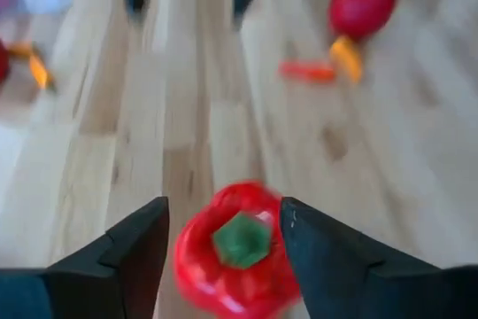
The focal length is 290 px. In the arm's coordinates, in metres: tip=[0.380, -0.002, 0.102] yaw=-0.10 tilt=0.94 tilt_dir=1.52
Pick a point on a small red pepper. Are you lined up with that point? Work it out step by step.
Small red pepper: at (242, 293)
Where the gripper would land, going straight down: (227, 243)
Offset right in the image ~ 0.006 m
Offset up in the image ~ -0.022 m
Image right, in the arm's axes = (cos(yaw), sin(yaw)) = (cos(-0.10), sin(-0.10)) = (0.995, -0.100)
Image up, in the arm's axes = (-sin(yaw), cos(yaw)) = (0.100, 0.995)
Move = offset right * image right + offset up * image up = 0.006 * (0.995, -0.100) + (-0.022) * (0.100, 0.995) = (0.004, -0.022) m
Goal = tip + move = (0.380, -0.002) + (0.004, -0.022) = (0.384, -0.024) m
Length of the move = sqrt(0.004**2 + (-0.022)**2) = 0.022 m
Lined up (within 0.02 m)? 0.022 >= 0.02, so no
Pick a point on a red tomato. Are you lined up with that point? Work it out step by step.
Red tomato: at (360, 17)
Where the gripper would land, going straight down: (227, 243)
Offset right in the image ~ 0.146 m
Offset up in the image ~ 0.238 m
Image right, in the arm's axes = (cos(yaw), sin(yaw)) = (cos(-0.10), sin(-0.10)) = (0.995, -0.100)
Image up, in the arm's axes = (-sin(yaw), cos(yaw)) = (0.100, 0.995)
Move = offset right * image right + offset up * image up = 0.146 * (0.995, -0.100) + 0.238 * (0.100, 0.995) = (0.169, 0.222) m
Goal = tip + move = (0.380, -0.002) + (0.169, 0.222) = (0.549, 0.220) m
Length of the move = sqrt(0.169**2 + 0.222**2) = 0.279 m
Lined up (within 0.02 m)? 0.279 >= 0.02, so no
